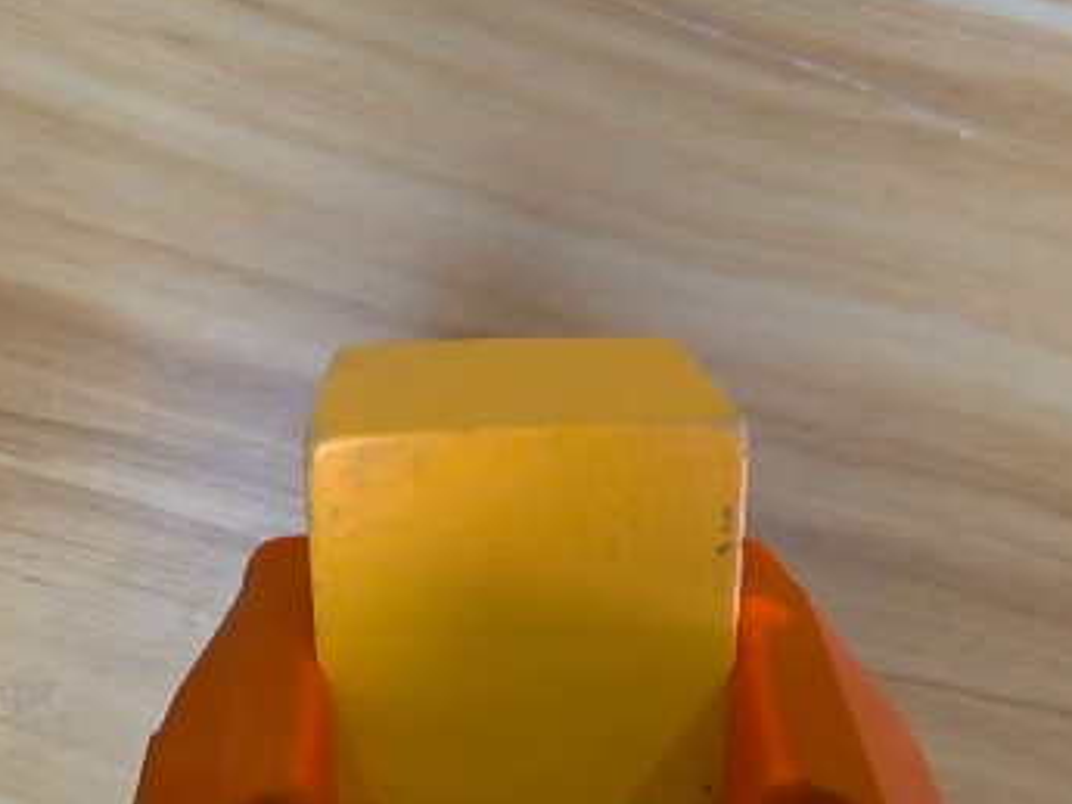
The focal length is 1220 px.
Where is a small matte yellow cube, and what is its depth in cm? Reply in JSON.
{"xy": [529, 504], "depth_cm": 10.7}
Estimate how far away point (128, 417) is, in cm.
21.7
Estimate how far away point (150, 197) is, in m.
0.208
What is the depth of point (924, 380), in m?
0.214
